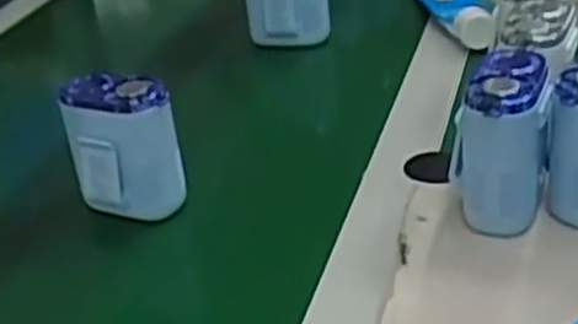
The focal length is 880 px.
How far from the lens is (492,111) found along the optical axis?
44.2cm

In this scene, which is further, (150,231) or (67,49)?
(67,49)

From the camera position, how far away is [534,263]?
46.8 cm

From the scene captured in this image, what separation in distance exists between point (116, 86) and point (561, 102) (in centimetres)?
25.3

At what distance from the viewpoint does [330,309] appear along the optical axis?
1.381 feet

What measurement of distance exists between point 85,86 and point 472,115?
230 millimetres

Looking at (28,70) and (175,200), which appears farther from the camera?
(28,70)

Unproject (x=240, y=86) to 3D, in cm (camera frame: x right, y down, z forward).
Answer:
(-6.0, -9.3, 108.2)

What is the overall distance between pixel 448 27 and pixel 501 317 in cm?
36.1

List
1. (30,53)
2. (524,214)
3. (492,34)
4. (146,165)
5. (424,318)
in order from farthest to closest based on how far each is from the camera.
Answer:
(30,53) > (492,34) > (146,165) > (524,214) > (424,318)

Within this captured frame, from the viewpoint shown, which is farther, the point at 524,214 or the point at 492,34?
the point at 492,34

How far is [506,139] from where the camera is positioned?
0.441 metres

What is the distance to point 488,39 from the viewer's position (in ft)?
2.252

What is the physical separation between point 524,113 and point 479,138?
0.084ft

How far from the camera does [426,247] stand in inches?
18.57

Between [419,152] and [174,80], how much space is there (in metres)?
0.619

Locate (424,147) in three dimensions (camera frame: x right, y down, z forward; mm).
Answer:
(89, -9, 582)

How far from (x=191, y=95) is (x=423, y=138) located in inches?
23.36

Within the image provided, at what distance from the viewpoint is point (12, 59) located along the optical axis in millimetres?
999

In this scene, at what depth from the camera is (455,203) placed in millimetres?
506

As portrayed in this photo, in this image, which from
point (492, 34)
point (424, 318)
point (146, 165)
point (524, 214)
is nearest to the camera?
point (424, 318)

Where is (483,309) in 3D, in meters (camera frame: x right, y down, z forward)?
(0.093, 0.070, 0.424)

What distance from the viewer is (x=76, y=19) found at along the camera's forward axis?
3.475ft
